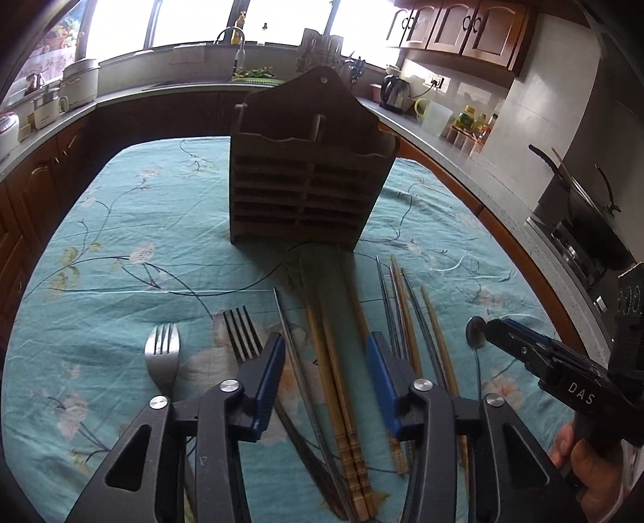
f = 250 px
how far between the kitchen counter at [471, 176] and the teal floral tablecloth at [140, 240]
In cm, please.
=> 80.5 cm.
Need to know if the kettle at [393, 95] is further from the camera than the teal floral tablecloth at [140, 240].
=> Yes.
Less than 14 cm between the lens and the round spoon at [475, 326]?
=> No.
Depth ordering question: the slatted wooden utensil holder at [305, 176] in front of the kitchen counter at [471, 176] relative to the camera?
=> Yes.
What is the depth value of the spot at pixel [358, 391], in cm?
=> 18.9 cm.
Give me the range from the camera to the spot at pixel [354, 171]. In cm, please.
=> 22.1 cm.
